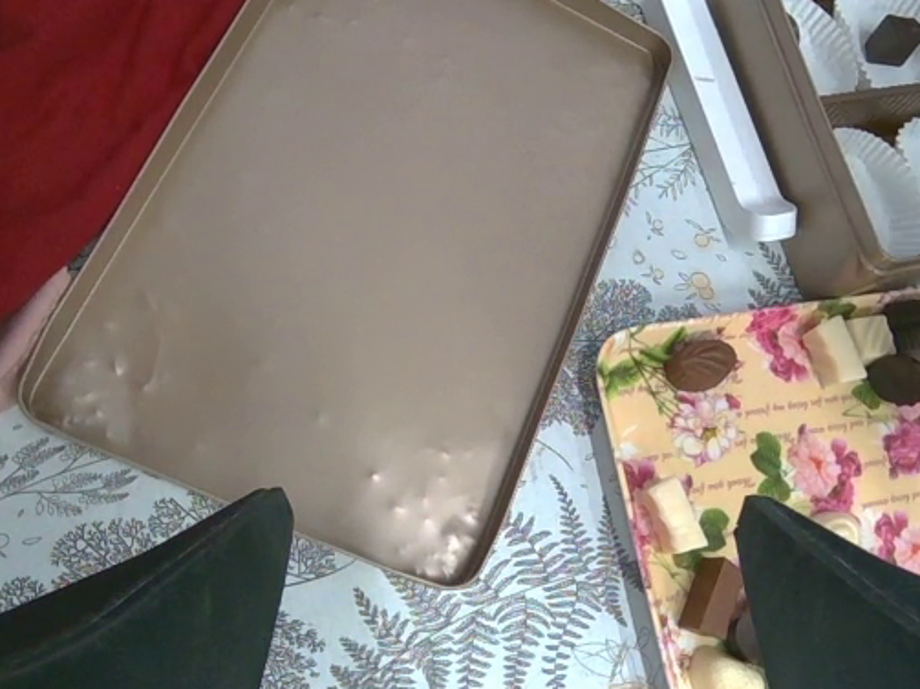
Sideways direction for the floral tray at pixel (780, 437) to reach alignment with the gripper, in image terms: left.
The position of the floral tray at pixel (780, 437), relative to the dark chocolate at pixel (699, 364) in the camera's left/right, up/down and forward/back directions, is 46 mm to the right, 37 mm down and 18 mm forward.
